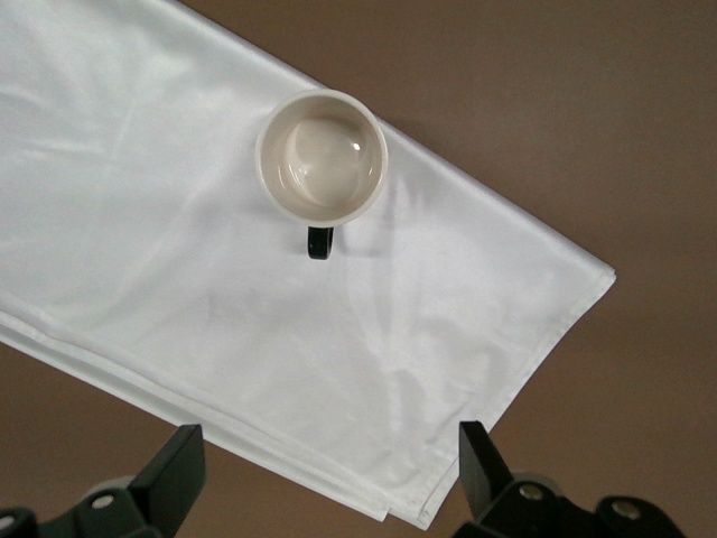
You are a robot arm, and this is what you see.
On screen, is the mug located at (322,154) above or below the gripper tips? Above
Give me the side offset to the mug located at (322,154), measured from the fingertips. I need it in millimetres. Left 22 millimetres
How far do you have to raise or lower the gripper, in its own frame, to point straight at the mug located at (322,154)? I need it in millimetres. Up 137 millimetres
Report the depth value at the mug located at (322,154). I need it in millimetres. 386 millimetres
